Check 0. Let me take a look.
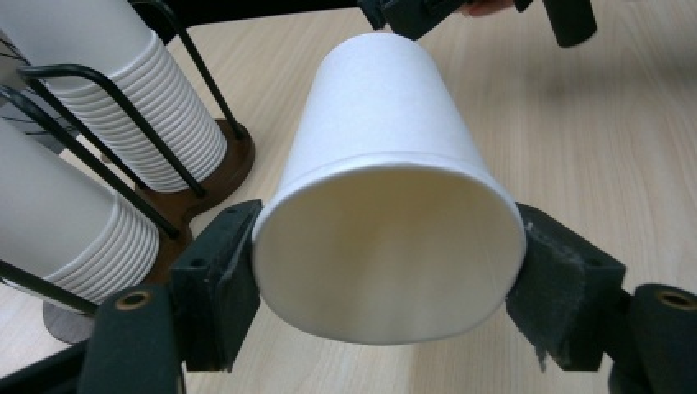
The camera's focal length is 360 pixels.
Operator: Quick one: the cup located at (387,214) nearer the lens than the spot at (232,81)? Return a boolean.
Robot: true
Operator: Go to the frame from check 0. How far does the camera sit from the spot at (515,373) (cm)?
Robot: 16.9
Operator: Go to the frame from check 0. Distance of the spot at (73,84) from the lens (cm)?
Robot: 20.5
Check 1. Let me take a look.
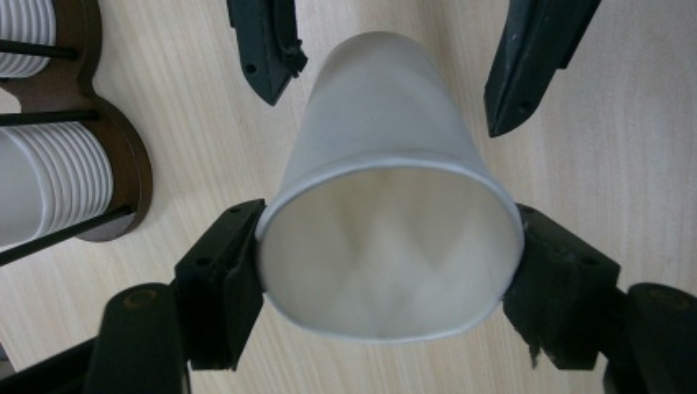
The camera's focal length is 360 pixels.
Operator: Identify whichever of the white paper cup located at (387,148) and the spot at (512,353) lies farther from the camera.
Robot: spot at (512,353)
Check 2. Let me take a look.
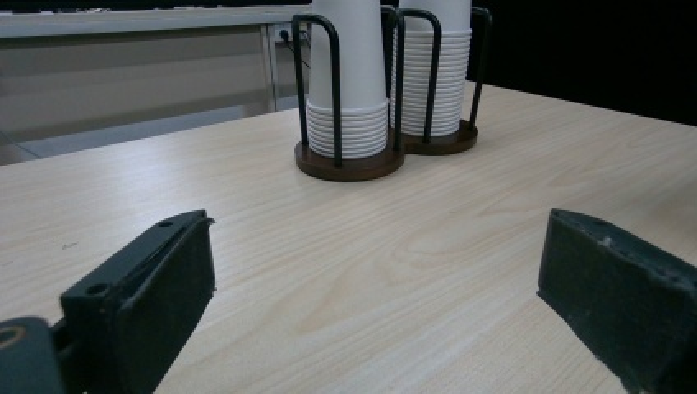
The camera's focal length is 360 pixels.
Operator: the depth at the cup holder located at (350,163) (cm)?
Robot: 31.3
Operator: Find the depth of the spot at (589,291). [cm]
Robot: 7.6
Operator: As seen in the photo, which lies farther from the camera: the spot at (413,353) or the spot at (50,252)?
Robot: spot at (50,252)
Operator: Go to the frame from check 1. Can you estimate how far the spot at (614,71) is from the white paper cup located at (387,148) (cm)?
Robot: 16.6
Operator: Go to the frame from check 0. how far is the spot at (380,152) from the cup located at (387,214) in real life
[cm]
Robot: 1.2
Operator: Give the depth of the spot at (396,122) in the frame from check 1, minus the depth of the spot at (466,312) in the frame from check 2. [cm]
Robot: -11.6
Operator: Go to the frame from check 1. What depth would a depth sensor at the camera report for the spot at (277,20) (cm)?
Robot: 9.3
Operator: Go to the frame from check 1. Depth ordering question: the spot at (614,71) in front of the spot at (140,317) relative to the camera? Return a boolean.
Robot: false
